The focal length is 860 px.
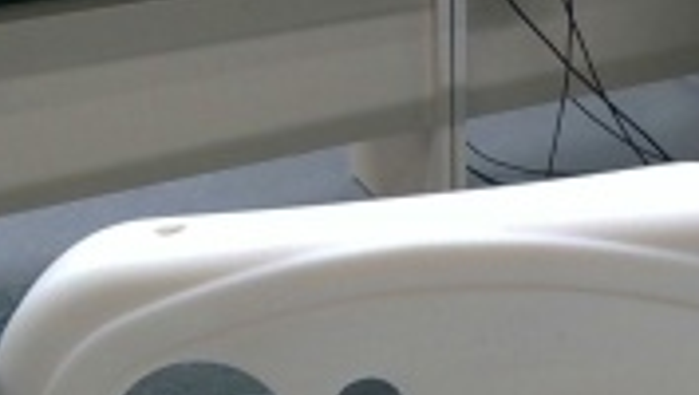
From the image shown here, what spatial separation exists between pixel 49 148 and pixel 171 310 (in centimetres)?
151.5

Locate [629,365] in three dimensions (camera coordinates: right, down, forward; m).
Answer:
(0.027, 0.016, 0.081)

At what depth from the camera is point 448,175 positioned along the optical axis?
5.742 ft

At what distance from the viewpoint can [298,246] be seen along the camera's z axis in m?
0.076

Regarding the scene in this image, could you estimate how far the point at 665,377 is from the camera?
0.082 metres

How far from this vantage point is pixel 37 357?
2.98 inches

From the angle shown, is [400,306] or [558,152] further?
[558,152]

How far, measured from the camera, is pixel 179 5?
1.470 meters

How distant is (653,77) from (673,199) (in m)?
1.841

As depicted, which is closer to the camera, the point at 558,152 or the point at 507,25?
the point at 507,25

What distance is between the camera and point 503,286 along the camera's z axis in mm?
77

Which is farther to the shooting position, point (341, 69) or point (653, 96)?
point (653, 96)

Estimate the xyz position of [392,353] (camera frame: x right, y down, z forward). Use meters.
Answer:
(0.004, 0.014, 0.078)

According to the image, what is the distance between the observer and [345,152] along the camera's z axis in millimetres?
2395

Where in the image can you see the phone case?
(527, 389)

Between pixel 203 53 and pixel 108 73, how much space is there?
165mm

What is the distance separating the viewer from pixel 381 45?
5.273 feet
